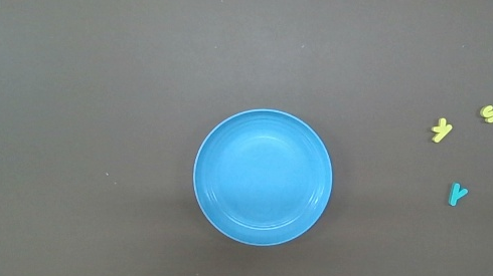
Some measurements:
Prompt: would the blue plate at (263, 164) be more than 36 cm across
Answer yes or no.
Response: No.

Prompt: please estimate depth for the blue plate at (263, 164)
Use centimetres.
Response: 57.1 cm from the camera.

